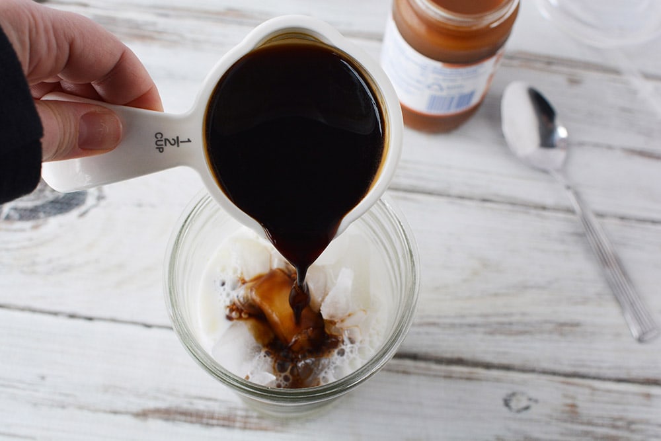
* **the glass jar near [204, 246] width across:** 9.9 cm
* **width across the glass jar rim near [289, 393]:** 8.2 cm
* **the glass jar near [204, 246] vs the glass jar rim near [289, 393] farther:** The glass jar
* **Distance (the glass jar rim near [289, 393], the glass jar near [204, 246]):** 9.1 cm
